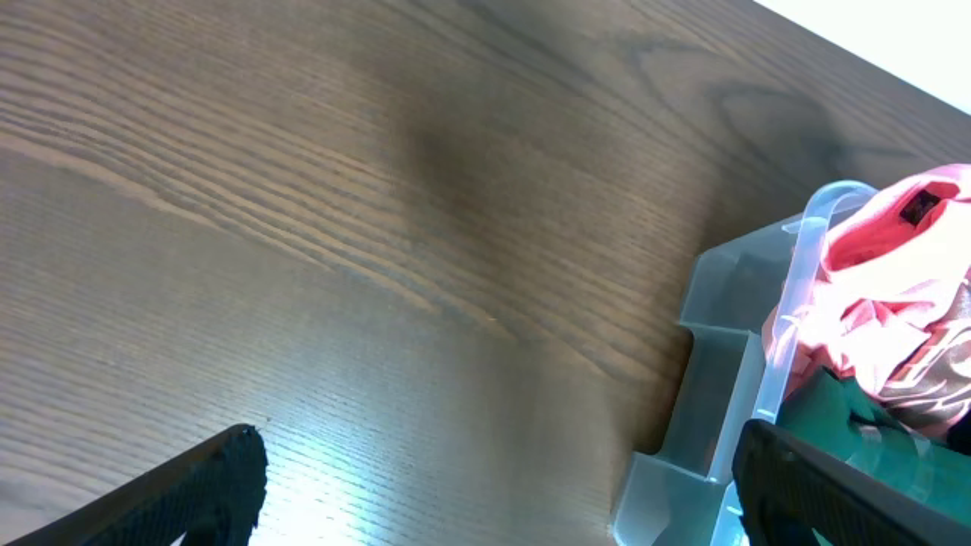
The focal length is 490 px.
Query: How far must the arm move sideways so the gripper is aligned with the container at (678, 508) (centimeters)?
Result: 12.2 centimeters to the right
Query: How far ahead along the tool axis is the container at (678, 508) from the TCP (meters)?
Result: 0.143 meters
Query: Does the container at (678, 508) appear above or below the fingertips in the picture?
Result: below
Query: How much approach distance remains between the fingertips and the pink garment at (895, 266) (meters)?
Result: 0.150 meters
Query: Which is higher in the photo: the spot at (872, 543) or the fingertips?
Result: the fingertips
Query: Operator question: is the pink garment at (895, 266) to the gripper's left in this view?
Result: no
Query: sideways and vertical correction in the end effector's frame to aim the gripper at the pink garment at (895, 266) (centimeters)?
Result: 20.4 centimeters to the right / 3.1 centimeters down
